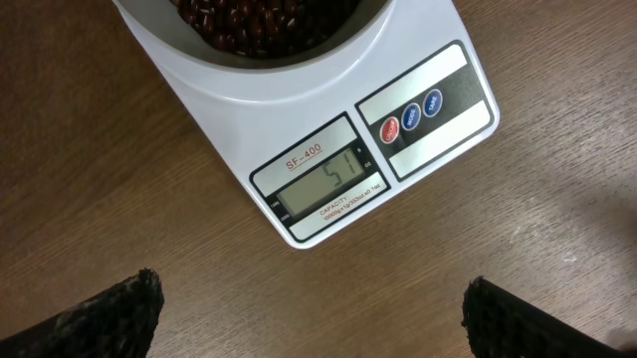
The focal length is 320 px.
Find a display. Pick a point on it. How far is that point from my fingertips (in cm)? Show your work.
Where the fingertips would meet: pixel (316, 294), depth: about 9.5 cm
Display: pixel (339, 170), depth: about 19.4 cm
Ahead = object depth - fingertip depth = 19.4 - 9.5 = 9.9 cm
Right of the fingertips: about 1.3 cm
Down from the fingertips: about -3.9 cm
Straight-line distance = sqrt(ahead^2 + right^2 + down^2) = sqrt(9.9^2 + 1.3^2 + (-3.9)^2) = 10.7 cm
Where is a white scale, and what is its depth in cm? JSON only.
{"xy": [332, 127], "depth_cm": 18.6}
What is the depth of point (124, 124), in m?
0.203
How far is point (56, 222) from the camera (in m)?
0.214
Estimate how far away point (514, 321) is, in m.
0.073
